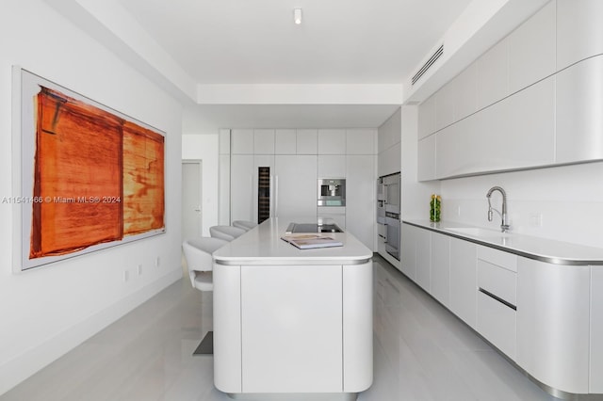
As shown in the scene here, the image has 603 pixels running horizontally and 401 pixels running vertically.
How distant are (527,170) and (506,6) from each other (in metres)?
1.33

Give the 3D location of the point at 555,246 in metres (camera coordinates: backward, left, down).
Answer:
(-2.16, -1.70, 0.31)

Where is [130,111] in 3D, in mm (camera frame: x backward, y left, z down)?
(-3244, 1712, -891)

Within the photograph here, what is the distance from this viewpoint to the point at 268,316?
1724mm

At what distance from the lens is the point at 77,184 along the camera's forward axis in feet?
8.02

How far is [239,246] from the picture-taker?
205 cm

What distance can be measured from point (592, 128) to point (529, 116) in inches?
20.7

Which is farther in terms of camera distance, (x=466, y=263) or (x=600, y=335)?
(x=466, y=263)

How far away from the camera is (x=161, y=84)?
3732 mm

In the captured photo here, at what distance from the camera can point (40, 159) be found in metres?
2.10

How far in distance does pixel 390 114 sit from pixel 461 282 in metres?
3.10

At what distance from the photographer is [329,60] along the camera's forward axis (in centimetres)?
375

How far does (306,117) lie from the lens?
17.4 feet

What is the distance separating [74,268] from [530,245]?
3.30 metres

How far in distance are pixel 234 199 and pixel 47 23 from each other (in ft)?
13.7

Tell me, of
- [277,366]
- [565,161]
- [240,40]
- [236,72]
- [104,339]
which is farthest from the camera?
[236,72]

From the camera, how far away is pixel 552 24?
2.10m

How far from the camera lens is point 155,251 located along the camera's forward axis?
3766 millimetres

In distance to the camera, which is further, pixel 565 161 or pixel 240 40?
pixel 240 40

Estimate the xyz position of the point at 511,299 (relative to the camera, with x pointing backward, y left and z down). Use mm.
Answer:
(-2105, -1362, 646)

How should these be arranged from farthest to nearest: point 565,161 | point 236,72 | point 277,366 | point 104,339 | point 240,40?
point 236,72 > point 240,40 > point 104,339 > point 565,161 > point 277,366

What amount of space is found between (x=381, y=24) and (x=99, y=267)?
10.8 feet
